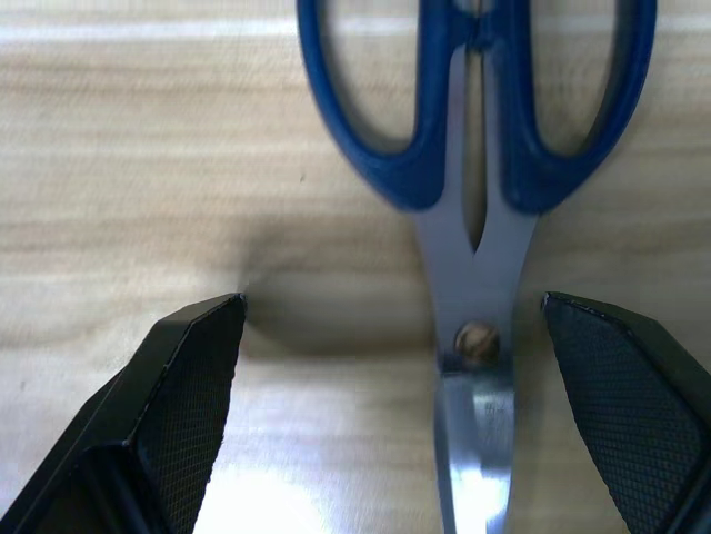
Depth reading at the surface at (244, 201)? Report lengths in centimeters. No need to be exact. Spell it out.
Ten centimetres

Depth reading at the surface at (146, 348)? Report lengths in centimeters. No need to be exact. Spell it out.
Seven centimetres

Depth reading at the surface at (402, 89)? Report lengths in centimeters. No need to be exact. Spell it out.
Ten centimetres

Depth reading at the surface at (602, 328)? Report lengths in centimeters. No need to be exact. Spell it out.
Eight centimetres

